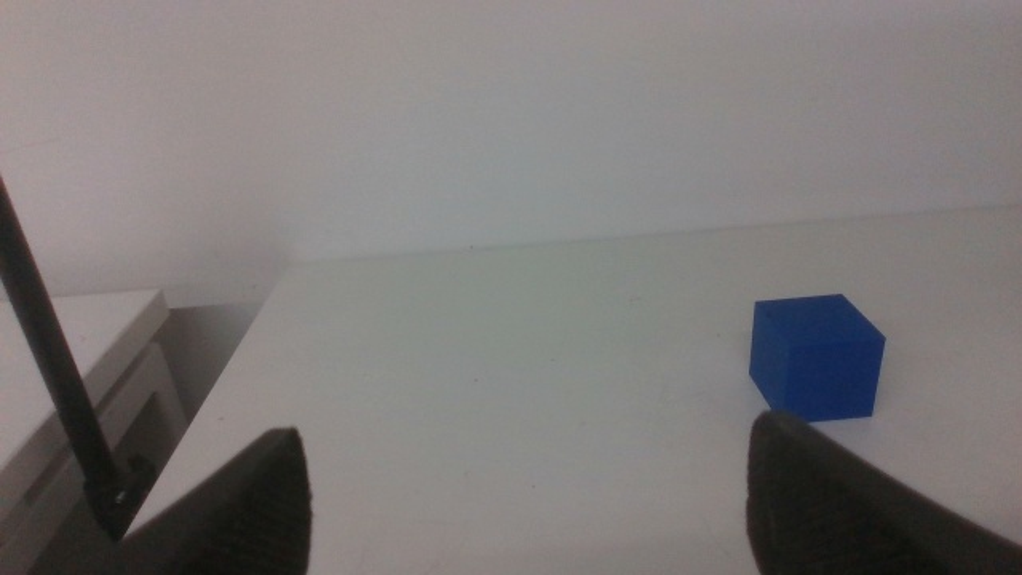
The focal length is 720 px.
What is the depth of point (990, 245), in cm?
57.8
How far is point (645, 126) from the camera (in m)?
0.613
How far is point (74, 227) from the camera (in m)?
0.658
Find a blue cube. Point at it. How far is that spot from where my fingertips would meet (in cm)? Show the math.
Where the fingertips would meet: pixel (534, 475), depth ≈ 11.9 cm
Blue cube: pixel (818, 355), depth ≈ 37.5 cm
Forward = object depth - fingertip depth = 37.5 - 11.9 = 25.6 cm
Right of the fingertips ≈ 15.5 cm
Down from the fingertips ≈ 0.4 cm
Straight-line distance = √(forward² + right² + down²) = √(25.6² + 15.5² + 0.4²) = 29.9 cm
